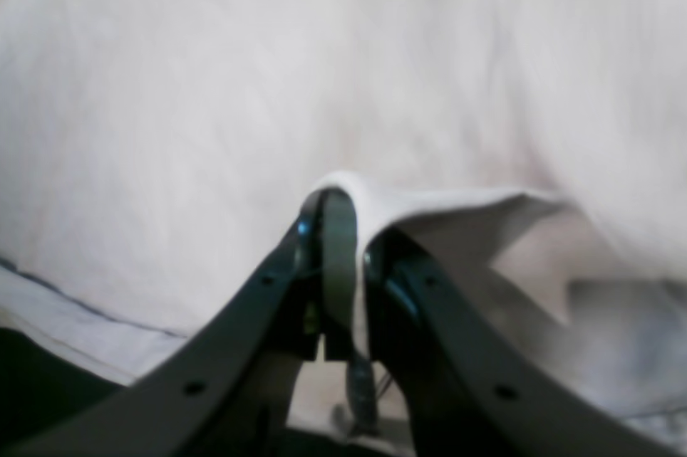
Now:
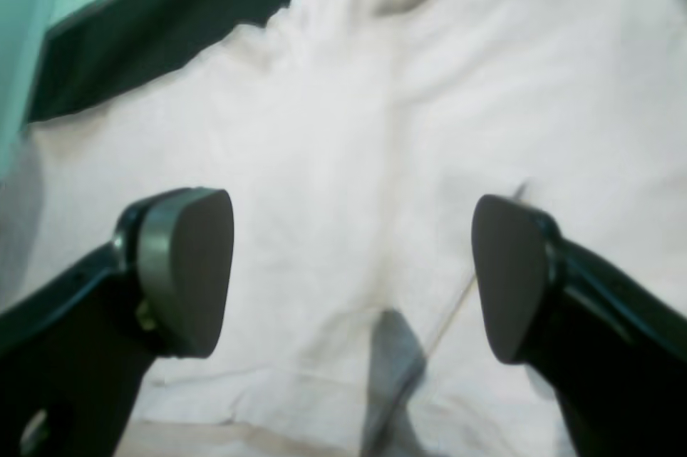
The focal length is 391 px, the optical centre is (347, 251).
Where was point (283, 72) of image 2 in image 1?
out of view
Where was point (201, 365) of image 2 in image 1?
[171, 192]
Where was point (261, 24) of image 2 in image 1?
out of view
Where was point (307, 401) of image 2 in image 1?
[278, 204]
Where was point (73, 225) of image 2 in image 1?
[22, 76]
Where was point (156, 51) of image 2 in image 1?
out of view
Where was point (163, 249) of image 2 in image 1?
moved
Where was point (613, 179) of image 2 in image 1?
out of view
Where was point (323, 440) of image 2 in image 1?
hidden
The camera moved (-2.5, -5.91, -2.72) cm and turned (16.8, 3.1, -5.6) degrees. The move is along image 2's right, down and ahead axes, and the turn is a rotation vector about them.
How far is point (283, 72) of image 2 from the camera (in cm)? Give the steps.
Match in image 1: out of view, so can't triangulate
Depth ≈ 32.0 cm
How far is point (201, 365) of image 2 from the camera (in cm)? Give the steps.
Match in image 1: (171, 192)
Lens distortion: small
With the camera's turn undone = (171, 192) rotated by (-16.8, -3.1, 5.6) degrees = (147, 289)
Shift in y = 289 − 365 = -76 px
Pixels from centre = 289 − 251 = 38 px
Depth = (focal length × move down − pixels from centre × move ahead) / shift = (391 × (-5.91) − 38 × (-2.72)) / (-76) = (-2310.81 − (-103.36)) / (-76) = -2207.45 / (-76) = 29.0 cm
